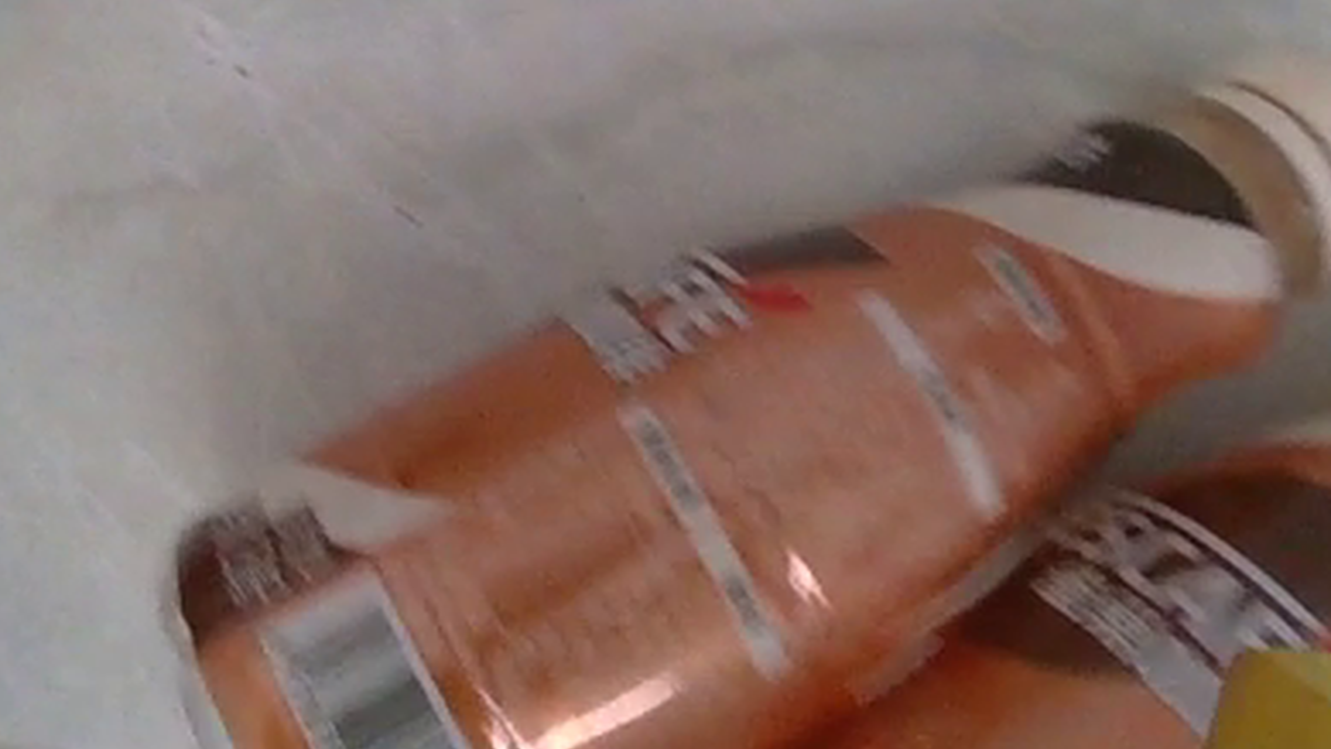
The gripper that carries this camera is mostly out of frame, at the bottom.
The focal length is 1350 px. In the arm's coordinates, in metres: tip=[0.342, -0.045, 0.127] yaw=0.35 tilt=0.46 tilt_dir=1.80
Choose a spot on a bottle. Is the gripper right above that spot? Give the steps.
Bottle: pixel (617, 559)
Going straight down, the gripper lands at: (521, 559)
Offset right in the image ≈ 0.011 m
Offset up in the image ≈ 0.000 m
Image right, in the arm's axes = (cos(yaw), sin(yaw)) = (cos(0.35), sin(0.35)) = (0.939, 0.343)
Image up, in the arm's axes = (-sin(yaw), cos(yaw)) = (-0.343, 0.939)
Move = offset right × image right + offset up × image up = 0.011 × (0.939, 0.343) + 0.000 × (-0.343, 0.939) = (0.010, 0.004) m
Target = tip + move = (0.342, -0.045) + (0.010, 0.004) = (0.352, -0.041) m
Distance to move = √(0.010² + 0.004²) = 0.011 m
Lined up (within 0.02 m)? 0.011 < 0.02, so yes
